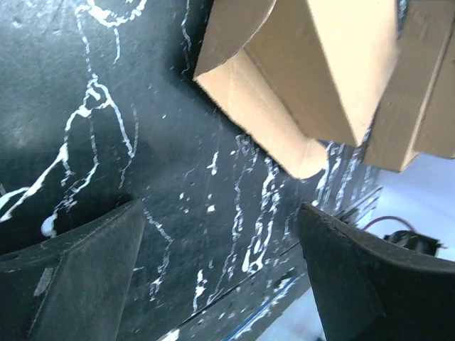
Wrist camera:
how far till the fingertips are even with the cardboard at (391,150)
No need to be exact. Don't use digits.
Ten inches.

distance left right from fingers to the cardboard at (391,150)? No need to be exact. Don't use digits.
Right eleven inches.

